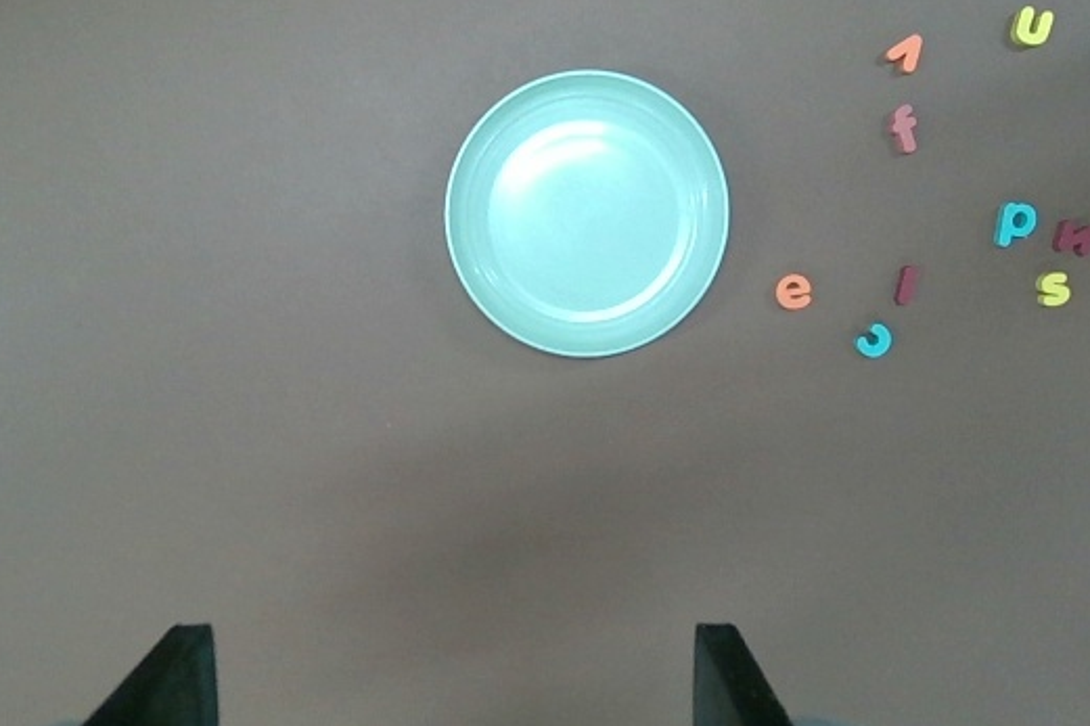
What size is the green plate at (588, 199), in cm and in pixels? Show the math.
True size ≈ 19.8 cm
Edges: (586, 72), (586, 356)
Size in the image = 356 - 72 = 284 px
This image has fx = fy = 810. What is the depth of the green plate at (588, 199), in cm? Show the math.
Depth = focal length · true size / size in the image = 810 · 19.8 / 284 = 56.5 cm
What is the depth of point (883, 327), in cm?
59.4
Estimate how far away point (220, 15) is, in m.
0.570
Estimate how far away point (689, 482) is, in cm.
61.5
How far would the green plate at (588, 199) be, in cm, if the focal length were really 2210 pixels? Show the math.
Depth = focal length · true size / size in the image = 2210 · 19.8 / 284 = 154.1 cm
